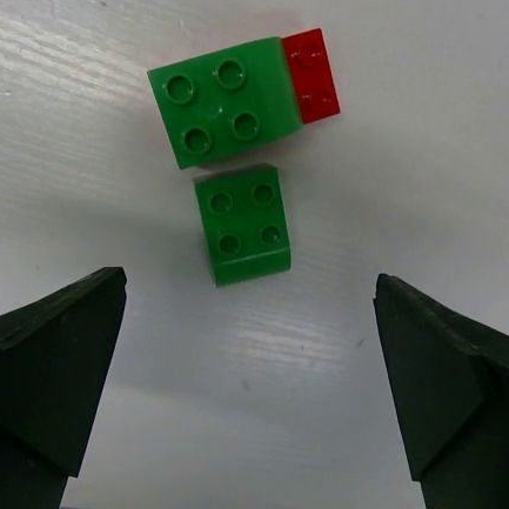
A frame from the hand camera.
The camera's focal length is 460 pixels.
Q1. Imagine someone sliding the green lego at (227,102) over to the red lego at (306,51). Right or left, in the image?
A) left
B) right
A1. B

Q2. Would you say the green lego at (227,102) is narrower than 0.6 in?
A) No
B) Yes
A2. A

